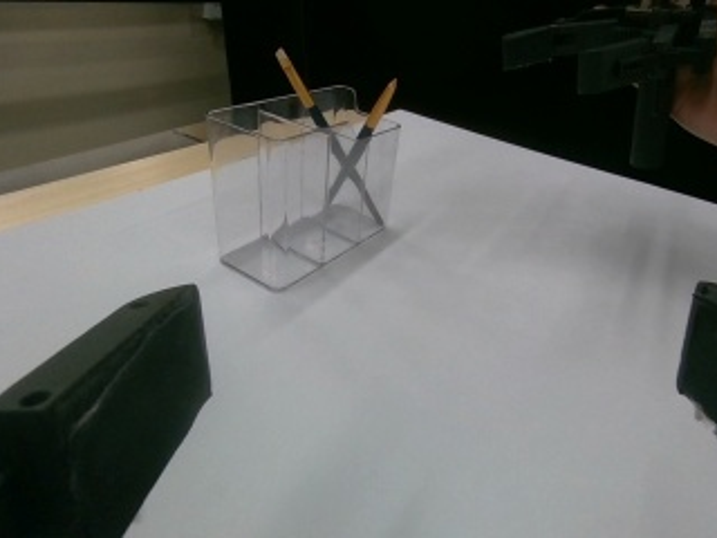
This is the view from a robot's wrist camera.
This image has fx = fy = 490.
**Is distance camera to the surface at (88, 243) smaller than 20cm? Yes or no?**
No.

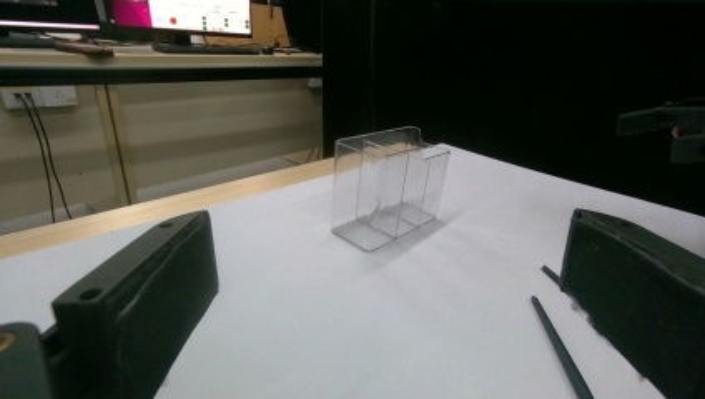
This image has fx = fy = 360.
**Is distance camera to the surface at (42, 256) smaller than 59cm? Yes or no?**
Yes.

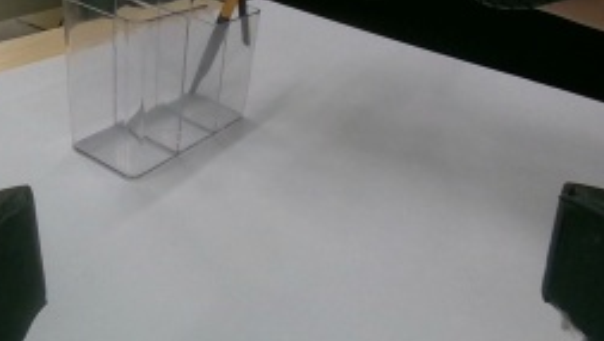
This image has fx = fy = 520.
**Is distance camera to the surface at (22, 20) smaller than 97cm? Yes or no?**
No.

